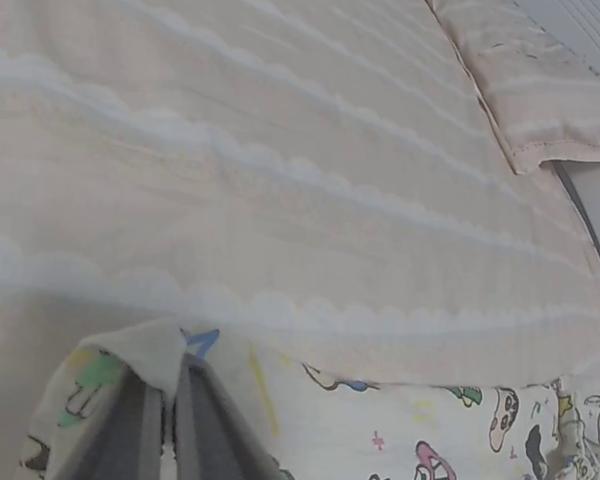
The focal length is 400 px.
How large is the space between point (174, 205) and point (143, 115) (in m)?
0.044

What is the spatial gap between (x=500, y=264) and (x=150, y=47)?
36.0cm

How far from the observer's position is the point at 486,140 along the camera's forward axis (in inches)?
21.22

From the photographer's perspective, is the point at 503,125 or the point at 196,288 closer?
the point at 196,288

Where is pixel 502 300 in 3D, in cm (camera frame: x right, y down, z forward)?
(18.0, 5.7, 36.2)

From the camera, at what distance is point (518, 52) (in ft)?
2.199

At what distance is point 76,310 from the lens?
11.4 cm

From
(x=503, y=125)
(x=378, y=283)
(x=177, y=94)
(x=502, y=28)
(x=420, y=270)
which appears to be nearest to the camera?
(x=177, y=94)

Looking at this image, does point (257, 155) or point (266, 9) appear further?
point (266, 9)

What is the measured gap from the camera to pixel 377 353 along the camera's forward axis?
0.211 m

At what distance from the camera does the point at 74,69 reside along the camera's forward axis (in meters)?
0.138

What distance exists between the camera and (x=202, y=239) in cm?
15.8

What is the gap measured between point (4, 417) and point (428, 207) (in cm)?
30.0

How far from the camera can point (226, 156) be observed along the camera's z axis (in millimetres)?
184

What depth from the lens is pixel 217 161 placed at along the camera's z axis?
0.179 m

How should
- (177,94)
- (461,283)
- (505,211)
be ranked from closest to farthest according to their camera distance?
(177,94), (461,283), (505,211)

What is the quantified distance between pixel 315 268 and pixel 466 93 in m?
0.510

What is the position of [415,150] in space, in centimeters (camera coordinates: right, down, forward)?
(10.2, -7.3, 34.9)

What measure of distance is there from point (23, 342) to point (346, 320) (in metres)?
0.145

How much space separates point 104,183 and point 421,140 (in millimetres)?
303

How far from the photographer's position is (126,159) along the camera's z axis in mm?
144

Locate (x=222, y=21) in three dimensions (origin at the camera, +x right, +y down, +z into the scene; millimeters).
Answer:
(-43, -138, 229)

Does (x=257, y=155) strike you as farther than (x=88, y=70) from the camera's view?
Yes
